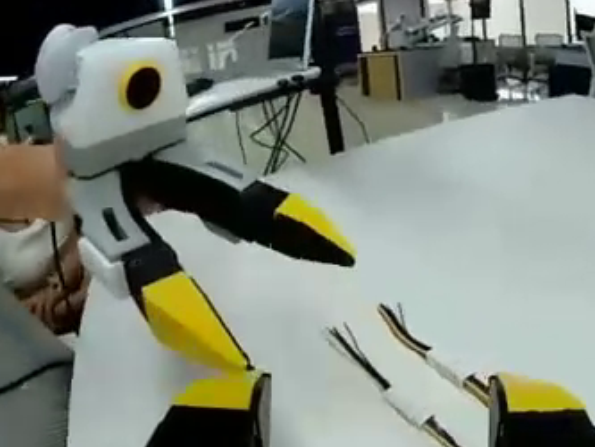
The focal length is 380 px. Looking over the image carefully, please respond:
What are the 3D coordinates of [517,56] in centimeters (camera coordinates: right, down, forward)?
(307.3, -244.6, 433.3)

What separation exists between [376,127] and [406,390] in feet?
12.545

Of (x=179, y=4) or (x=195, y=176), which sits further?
(x=179, y=4)

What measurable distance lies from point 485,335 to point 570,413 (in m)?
0.165

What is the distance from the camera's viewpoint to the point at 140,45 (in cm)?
17.1

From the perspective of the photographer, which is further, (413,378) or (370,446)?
(413,378)

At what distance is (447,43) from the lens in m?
4.564

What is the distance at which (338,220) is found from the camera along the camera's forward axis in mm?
425

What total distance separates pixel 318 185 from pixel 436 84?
498.6 centimetres

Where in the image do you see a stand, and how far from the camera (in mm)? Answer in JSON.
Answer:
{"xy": [331, 111], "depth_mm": 793}

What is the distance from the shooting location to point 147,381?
25.8cm

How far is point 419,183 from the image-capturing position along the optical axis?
0.471 m

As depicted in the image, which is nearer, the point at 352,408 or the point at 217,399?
the point at 217,399

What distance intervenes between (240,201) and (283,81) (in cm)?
44.0

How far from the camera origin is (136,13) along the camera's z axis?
516.7 cm

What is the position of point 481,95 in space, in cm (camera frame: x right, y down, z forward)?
(233.5, -167.6, 423.2)

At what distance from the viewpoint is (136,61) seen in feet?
0.551

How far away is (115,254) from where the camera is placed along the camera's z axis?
0.155 m

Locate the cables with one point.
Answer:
(404, 406)
